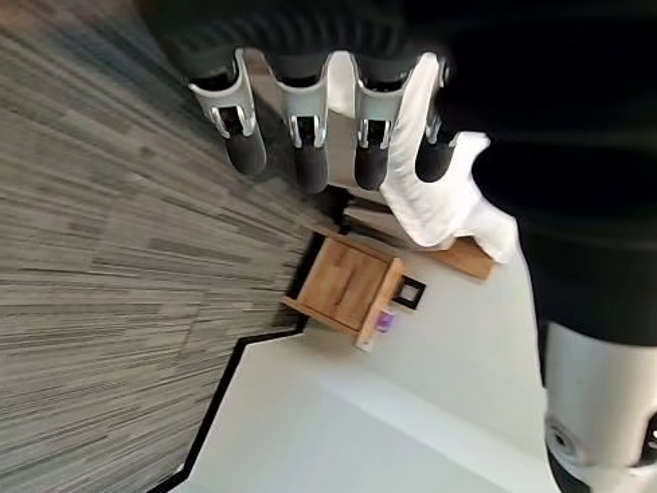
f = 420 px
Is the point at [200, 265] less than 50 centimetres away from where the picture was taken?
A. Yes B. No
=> B
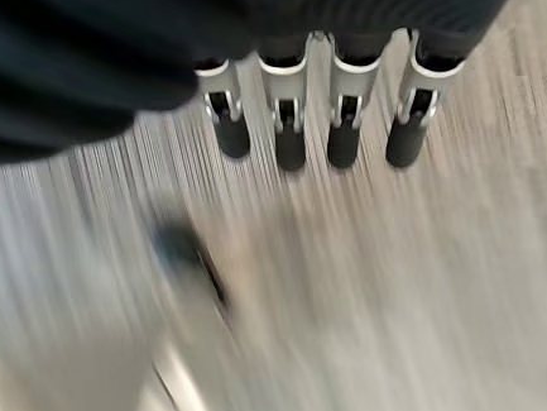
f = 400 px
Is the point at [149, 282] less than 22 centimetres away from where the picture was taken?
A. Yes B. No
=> B
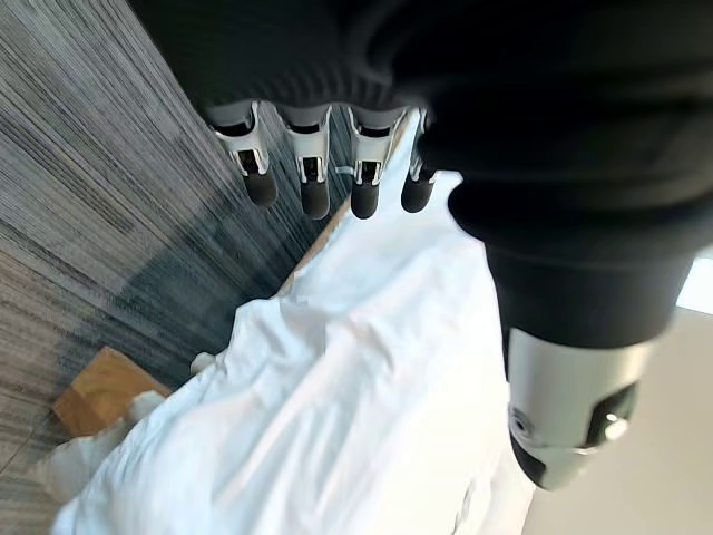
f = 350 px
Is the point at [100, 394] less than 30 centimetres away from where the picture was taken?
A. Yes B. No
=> B
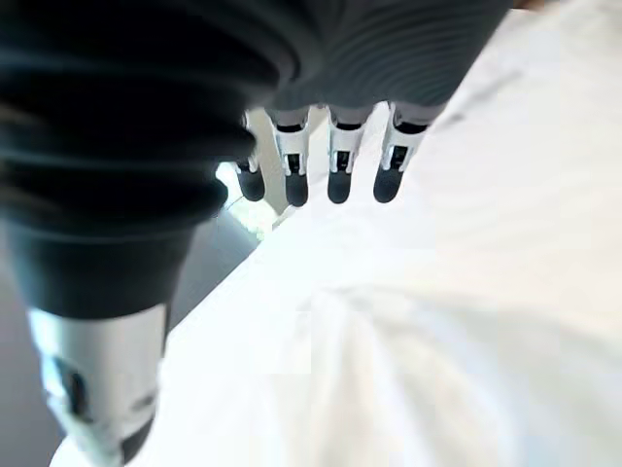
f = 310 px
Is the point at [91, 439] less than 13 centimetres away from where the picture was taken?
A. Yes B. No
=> A
